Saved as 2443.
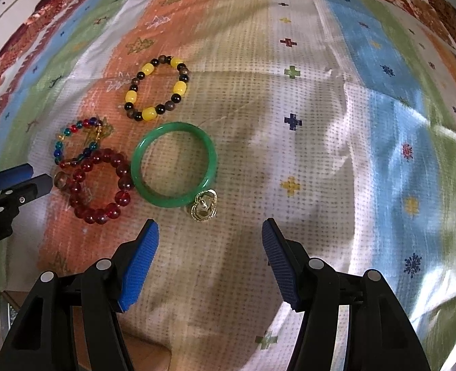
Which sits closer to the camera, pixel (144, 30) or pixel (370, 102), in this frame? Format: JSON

{"result": "pixel (370, 102)"}

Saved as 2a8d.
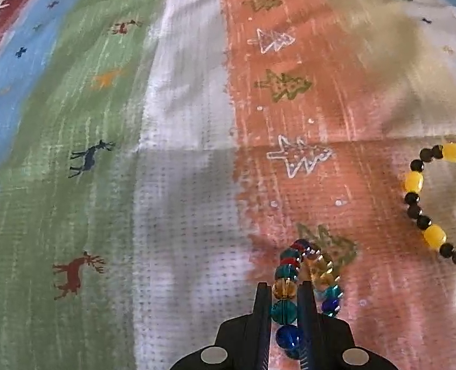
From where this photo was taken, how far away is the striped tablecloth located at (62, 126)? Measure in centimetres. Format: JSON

{"result_cm": 23.0}

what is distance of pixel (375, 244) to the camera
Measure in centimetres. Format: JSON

{"result_cm": 17.6}

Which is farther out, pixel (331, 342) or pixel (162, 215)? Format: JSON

{"result": "pixel (162, 215)"}

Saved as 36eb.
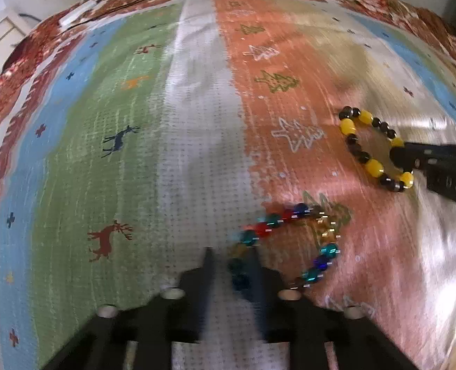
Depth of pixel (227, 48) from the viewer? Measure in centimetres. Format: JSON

{"result_cm": 21.6}

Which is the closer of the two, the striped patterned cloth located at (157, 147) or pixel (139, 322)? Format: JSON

{"result": "pixel (139, 322)"}

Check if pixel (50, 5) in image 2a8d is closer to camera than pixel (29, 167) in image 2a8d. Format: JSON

{"result": false}

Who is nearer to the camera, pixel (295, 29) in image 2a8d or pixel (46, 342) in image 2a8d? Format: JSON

{"result": "pixel (46, 342) in image 2a8d"}

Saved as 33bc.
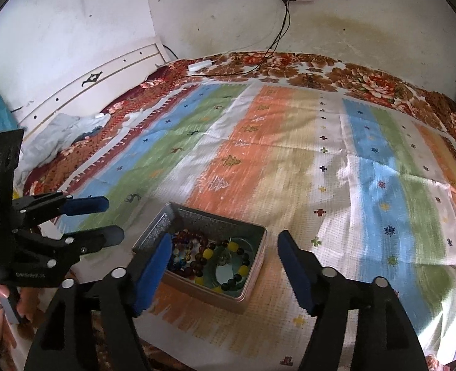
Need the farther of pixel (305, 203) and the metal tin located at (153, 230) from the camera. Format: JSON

{"result": "pixel (305, 203)"}

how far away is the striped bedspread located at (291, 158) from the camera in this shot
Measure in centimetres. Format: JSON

{"result_cm": 38.2}

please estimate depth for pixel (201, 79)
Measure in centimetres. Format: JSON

{"result_cm": 84.8}

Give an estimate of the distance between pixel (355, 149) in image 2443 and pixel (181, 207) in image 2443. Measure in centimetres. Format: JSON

{"result_cm": 15.5}

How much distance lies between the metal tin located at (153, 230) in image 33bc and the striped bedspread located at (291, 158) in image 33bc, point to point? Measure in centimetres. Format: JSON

{"result_cm": 29.5}

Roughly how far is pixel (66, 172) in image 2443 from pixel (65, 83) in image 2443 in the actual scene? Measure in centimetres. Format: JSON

{"result_cm": 15.0}

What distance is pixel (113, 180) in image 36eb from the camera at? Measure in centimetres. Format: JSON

{"result_cm": 13.7}

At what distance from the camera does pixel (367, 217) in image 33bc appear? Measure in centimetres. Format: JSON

{"result_cm": 26.2}

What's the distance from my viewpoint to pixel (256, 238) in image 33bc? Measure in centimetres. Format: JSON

{"result_cm": 22.4}

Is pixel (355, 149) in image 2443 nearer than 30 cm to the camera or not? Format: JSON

{"result": true}

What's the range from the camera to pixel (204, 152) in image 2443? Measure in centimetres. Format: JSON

{"result_cm": 16.7}

